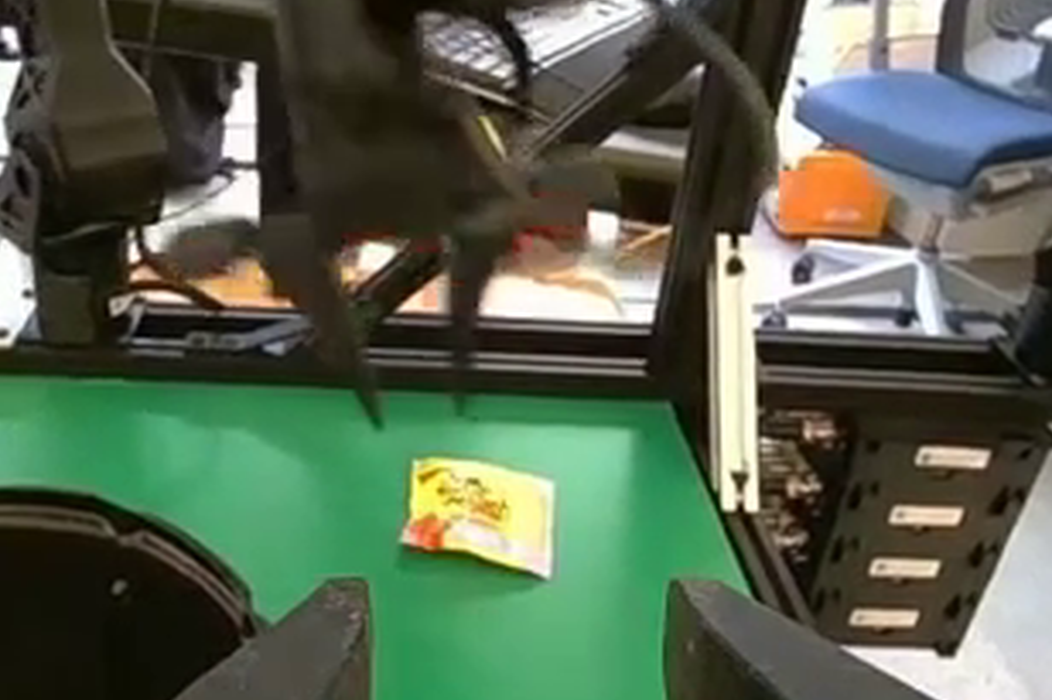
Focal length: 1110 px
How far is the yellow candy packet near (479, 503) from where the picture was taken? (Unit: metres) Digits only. 0.550
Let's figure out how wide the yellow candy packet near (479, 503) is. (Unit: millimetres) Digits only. 70
